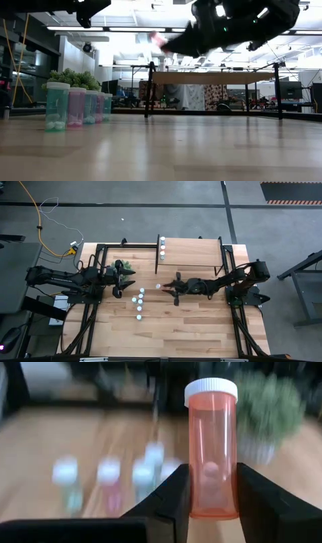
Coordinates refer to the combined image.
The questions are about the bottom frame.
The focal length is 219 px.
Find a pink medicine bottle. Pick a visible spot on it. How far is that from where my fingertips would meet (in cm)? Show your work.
Where the fingertips would meet: pixel (214, 472), depth ≈ 10.9 cm
Pink medicine bottle: pixel (212, 448), depth ≈ 9.9 cm
Forward = object depth − fingertip depth = 9.9 − 10.9 = -1.0 cm
Right of the fingertips ≈ -0.2 cm
Down from the fingertips ≈ -1.2 cm
Total distance = √(forward² + right² + down²) = √((-1.0)² + (-0.2)² + (-1.2)²) = 1.6 cm
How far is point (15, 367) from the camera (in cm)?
45.0
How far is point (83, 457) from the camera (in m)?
0.37
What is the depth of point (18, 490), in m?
0.30
